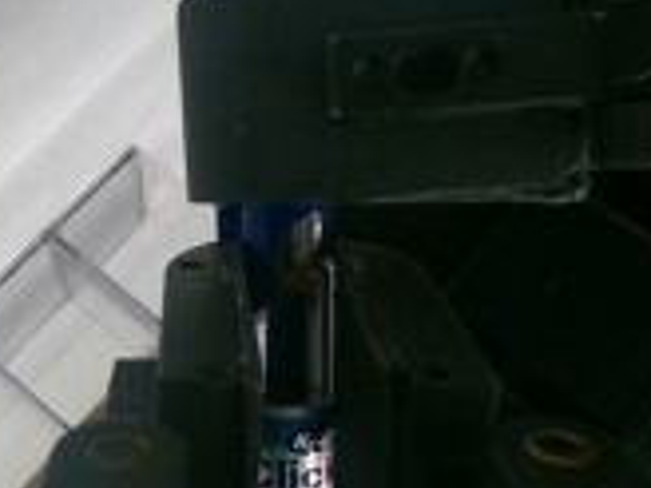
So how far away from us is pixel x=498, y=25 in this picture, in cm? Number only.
8.3
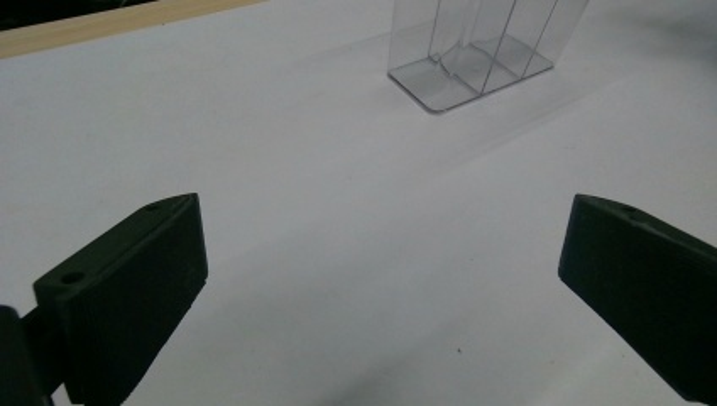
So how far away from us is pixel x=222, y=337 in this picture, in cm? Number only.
15.5
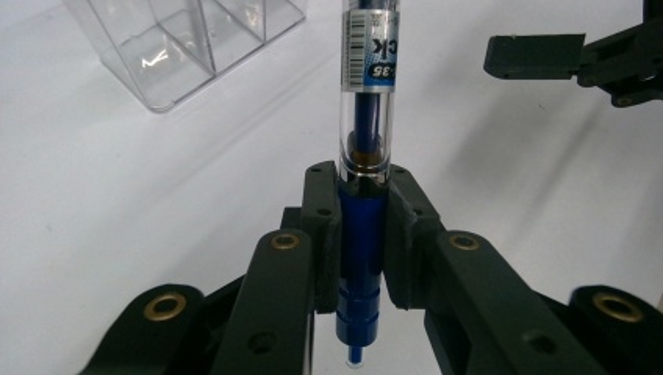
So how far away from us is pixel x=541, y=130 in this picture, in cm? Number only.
24.1
